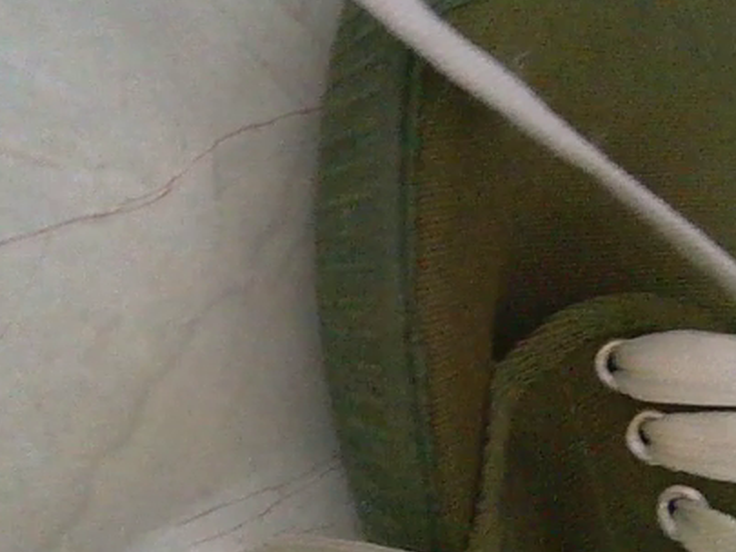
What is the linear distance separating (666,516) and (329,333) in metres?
0.057

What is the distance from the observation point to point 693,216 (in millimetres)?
111

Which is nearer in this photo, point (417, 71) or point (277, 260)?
point (417, 71)

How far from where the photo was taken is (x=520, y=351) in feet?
0.352

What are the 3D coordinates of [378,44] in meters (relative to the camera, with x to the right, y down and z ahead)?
(0.002, -0.032, 0.102)

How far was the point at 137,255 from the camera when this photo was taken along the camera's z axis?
0.352 feet

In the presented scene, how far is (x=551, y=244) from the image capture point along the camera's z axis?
0.105 meters

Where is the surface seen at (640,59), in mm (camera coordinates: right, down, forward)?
(43, -34, 110)

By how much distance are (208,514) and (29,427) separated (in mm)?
30

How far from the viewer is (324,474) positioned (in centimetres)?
12.6

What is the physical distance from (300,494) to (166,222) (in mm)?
51

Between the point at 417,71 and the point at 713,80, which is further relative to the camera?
the point at 713,80

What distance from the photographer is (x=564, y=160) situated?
0.104 meters

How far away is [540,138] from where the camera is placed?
10.1 cm

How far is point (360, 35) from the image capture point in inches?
4.16

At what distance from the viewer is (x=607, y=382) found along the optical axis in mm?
102

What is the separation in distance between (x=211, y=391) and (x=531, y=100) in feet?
0.214

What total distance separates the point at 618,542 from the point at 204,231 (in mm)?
78

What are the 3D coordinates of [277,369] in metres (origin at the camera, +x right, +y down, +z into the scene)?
(-0.015, 0.016, 0.120)

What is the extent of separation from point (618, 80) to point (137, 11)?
71 millimetres
